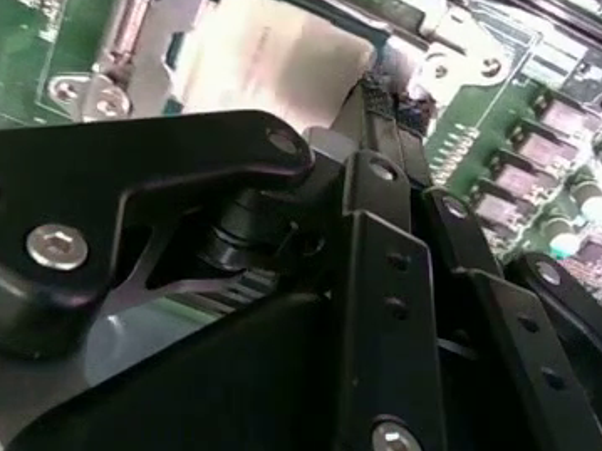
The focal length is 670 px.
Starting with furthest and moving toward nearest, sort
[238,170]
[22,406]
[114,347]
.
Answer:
[114,347] > [238,170] > [22,406]

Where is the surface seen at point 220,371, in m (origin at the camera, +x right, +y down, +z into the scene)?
(-0.009, 0.015, 0.073)

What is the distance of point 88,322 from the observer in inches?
2.90

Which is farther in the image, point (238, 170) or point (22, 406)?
point (238, 170)

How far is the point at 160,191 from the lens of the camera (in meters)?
0.091

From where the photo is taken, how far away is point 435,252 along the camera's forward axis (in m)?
0.111

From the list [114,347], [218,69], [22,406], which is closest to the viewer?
[22,406]

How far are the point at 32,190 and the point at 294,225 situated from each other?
4.4 cm

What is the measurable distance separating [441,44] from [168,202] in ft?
0.299

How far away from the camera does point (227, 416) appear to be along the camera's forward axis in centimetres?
6.8

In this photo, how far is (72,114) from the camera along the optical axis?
0.178 m

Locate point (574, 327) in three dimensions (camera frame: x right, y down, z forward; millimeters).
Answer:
(44, 16, 107)

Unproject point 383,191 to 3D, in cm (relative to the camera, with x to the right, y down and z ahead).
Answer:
(1.4, -0.6, 11.2)

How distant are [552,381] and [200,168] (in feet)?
0.181

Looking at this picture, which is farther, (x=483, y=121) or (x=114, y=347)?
(x=114, y=347)

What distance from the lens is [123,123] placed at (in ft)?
0.315

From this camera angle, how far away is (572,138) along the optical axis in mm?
170

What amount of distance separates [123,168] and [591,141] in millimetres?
131

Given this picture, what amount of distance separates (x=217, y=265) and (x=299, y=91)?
6.7cm

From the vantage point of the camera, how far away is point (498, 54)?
0.519 ft

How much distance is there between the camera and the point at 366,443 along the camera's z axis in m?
0.063

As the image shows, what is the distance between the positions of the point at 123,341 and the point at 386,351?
0.478 feet

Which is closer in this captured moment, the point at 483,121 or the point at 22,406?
the point at 22,406
